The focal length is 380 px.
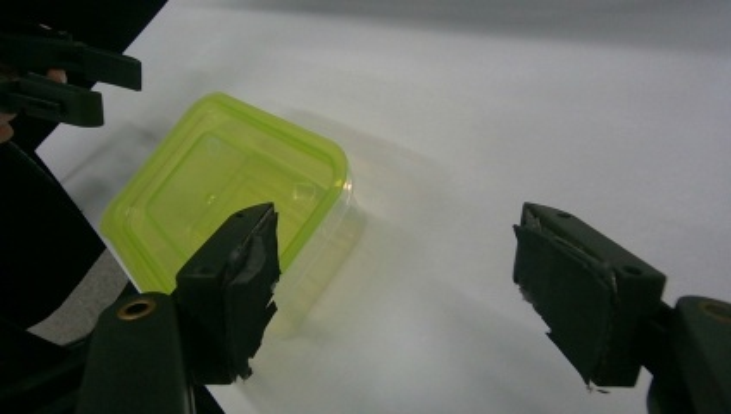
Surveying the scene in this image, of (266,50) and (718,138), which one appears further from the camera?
(266,50)

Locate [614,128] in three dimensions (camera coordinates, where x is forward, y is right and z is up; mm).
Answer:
(171, 115, 36)

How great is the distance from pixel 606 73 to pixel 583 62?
0.043ft

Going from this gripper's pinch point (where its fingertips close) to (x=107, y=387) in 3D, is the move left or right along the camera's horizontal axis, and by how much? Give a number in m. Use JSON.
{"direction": "left", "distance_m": 0.044}

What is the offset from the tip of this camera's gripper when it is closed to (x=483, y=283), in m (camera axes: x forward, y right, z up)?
(0.054, 0.044, -0.028)

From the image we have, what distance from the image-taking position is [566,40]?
0.202 metres

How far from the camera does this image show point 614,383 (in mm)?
71

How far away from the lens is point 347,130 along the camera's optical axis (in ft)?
0.805

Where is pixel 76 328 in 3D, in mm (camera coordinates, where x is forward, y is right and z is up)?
(1236, -958, -406)

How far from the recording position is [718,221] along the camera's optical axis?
0.459 feet

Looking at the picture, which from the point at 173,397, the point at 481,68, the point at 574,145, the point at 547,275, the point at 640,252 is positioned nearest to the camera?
the point at 173,397

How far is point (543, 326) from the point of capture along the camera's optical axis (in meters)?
0.149

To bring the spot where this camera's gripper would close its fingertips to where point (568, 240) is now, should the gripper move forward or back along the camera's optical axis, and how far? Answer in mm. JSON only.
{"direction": "back", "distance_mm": 32}

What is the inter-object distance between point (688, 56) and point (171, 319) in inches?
9.00

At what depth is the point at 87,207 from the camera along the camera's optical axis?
34.5 cm

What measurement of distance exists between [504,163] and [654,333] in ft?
0.433

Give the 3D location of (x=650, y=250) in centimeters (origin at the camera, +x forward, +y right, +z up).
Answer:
(14.5, 11.1, -1.7)

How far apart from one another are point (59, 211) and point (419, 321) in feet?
4.222

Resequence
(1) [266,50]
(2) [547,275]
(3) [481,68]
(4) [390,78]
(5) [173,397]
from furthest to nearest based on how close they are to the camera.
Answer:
(1) [266,50] > (4) [390,78] > (3) [481,68] > (2) [547,275] > (5) [173,397]

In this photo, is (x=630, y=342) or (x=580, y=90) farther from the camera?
(x=580, y=90)

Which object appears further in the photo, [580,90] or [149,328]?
[580,90]

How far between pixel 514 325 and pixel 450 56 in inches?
6.47

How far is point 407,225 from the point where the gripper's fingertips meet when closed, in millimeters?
84

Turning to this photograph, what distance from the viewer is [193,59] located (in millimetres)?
388

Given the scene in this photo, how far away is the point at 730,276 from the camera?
5.18 inches

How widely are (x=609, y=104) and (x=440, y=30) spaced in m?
0.119

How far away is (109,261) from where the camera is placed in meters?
1.251
